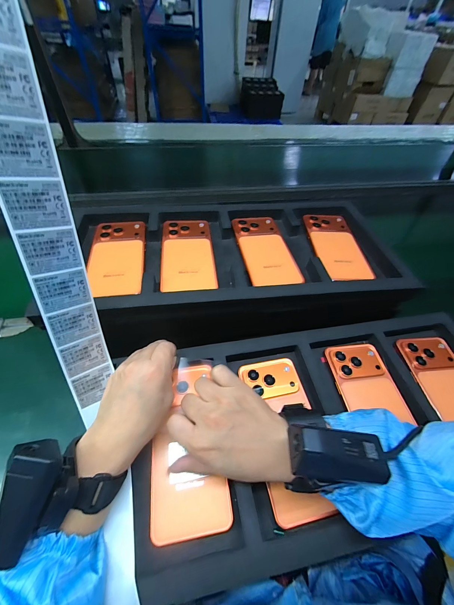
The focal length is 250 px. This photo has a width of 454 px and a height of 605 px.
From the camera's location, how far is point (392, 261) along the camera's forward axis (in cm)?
35.7

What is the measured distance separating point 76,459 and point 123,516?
0.067 meters

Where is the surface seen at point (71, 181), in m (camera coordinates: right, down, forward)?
(-0.681, -0.531, 1.082)

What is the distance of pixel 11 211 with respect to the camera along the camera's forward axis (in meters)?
0.187

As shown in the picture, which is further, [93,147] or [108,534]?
[93,147]

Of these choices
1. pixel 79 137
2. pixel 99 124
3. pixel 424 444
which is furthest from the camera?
pixel 99 124

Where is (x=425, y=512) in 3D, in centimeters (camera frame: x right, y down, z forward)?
(14.2, 15.0, 17.7)

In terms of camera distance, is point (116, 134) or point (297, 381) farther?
point (116, 134)

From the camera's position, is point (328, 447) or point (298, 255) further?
point (298, 255)

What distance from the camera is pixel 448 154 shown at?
51.65 inches

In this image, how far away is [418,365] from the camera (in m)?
0.338

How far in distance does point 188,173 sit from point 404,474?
2786 mm

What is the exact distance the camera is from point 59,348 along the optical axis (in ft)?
0.792

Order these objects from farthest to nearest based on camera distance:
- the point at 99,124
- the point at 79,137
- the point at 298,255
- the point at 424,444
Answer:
the point at 99,124, the point at 79,137, the point at 298,255, the point at 424,444

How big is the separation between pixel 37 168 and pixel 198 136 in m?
1.760

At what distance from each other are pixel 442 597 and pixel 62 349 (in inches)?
26.39

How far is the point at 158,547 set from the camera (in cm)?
21.7

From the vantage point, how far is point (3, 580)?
164mm

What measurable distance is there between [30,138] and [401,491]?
0.378 metres

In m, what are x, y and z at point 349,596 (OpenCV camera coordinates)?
(0.164, 0.393, 0.331)

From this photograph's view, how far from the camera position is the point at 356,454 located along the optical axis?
0.176 m

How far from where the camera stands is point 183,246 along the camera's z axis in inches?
14.89

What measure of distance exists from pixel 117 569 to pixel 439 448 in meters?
0.269
